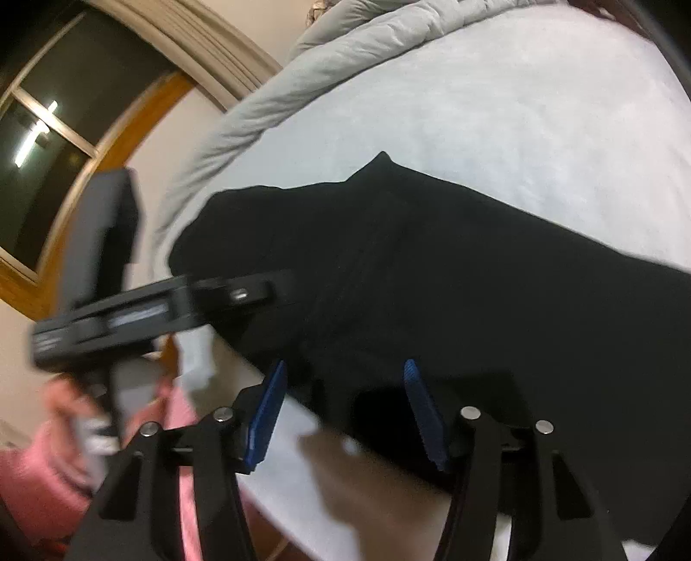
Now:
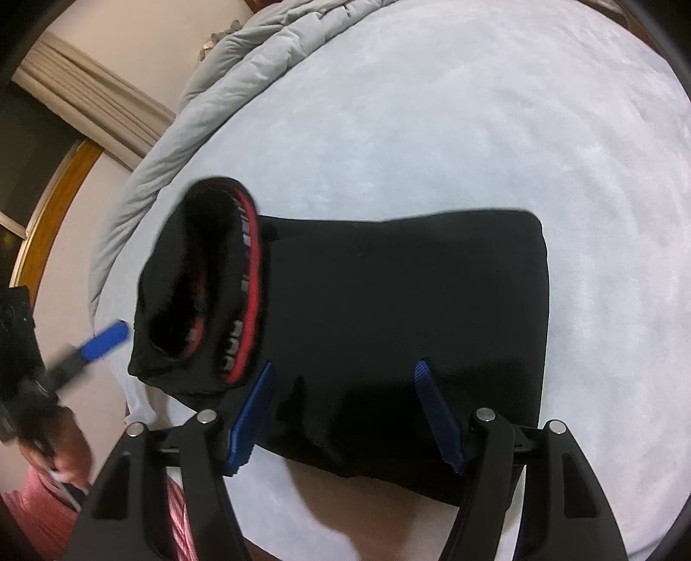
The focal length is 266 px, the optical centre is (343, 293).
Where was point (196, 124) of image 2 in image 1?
[321, 70]
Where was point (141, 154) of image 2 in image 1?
[238, 96]
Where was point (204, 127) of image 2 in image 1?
[329, 76]
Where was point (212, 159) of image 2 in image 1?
[343, 109]
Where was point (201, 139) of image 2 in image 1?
[322, 88]
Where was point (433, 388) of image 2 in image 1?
on the gripper
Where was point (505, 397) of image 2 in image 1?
on the gripper
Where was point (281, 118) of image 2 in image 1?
[438, 87]
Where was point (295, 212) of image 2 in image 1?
[495, 197]
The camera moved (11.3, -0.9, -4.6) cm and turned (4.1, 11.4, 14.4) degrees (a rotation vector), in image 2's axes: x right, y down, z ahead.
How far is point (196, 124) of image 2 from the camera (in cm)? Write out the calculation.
In image 1: (321, 70)
Lens distortion: too large to triangulate
Depth ≈ 50.7 cm
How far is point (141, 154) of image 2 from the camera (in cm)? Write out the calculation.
In image 1: (238, 96)
Lens distortion: too large to triangulate
Depth ≈ 88.0 cm
